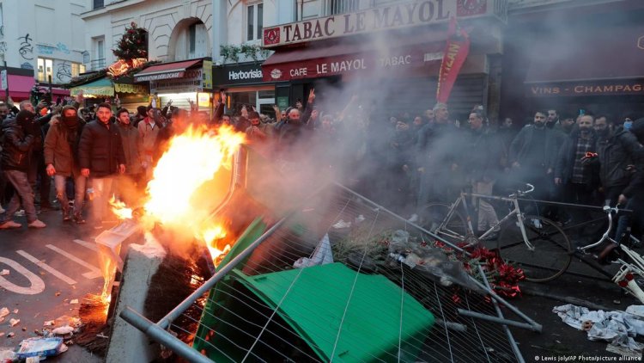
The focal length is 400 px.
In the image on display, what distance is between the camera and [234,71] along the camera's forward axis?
14055mm

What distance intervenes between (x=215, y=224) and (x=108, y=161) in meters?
4.14

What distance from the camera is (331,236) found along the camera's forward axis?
13.5 feet

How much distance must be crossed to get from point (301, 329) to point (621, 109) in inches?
342

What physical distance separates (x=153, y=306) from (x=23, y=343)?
3.59 feet

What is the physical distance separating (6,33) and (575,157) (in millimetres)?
35594

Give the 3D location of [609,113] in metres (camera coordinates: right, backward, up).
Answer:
(5.81, -8.05, 1.38)

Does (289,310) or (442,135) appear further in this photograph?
(442,135)

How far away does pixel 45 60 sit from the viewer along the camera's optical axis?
28.7 m

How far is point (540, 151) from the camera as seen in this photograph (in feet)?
22.9

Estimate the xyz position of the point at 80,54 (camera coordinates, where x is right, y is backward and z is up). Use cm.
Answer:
(-1897, -3125, 994)

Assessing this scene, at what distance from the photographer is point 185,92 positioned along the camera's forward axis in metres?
16.0

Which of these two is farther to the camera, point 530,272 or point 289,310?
point 530,272

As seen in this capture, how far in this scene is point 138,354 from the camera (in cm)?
250

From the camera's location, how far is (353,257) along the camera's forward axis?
347 cm

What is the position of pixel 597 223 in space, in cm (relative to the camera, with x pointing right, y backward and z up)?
(315, -456, -48)

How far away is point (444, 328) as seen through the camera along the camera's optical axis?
3.04m

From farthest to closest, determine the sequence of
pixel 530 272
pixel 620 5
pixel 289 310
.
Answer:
pixel 620 5, pixel 530 272, pixel 289 310

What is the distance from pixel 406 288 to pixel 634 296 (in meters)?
2.30

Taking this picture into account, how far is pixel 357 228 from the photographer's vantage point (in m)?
4.39

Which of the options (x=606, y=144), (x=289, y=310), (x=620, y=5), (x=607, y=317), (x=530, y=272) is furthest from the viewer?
(x=620, y=5)

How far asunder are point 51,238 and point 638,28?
10.6m
